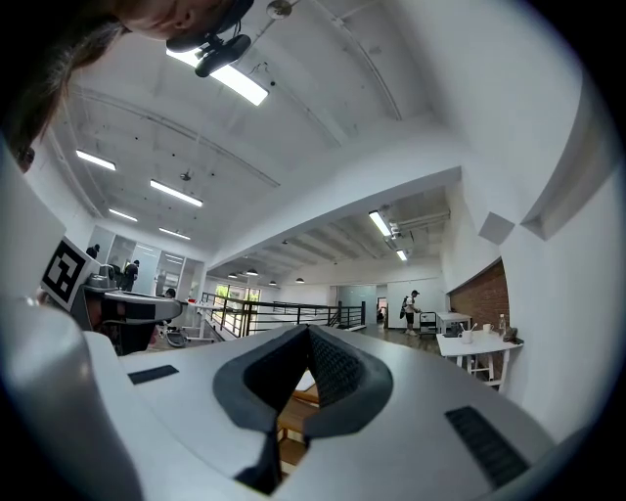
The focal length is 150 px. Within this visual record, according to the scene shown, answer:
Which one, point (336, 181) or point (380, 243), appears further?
point (380, 243)

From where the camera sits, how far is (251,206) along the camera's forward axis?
3709 mm

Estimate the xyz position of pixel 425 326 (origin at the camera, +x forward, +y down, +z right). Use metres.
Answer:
(3.522, 2.204, 3.545)

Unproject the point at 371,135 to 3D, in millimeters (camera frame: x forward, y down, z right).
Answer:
(1536, -1549, 807)

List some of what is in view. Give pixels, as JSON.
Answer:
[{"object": "rack", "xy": [292, 418]}]

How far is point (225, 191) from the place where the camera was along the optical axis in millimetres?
3371

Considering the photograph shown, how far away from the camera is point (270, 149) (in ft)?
7.09

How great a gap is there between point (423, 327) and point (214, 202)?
7.51 meters

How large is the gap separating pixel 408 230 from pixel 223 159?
4454 mm

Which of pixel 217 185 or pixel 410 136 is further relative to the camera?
pixel 217 185

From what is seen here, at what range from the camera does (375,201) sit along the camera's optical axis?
1.44 metres

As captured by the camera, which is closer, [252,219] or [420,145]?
[420,145]

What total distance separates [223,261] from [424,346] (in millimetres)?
6380

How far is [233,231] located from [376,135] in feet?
14.72

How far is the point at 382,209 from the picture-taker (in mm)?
2663

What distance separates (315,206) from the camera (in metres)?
1.92

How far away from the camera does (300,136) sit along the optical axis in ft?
6.27

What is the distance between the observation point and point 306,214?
199.2cm
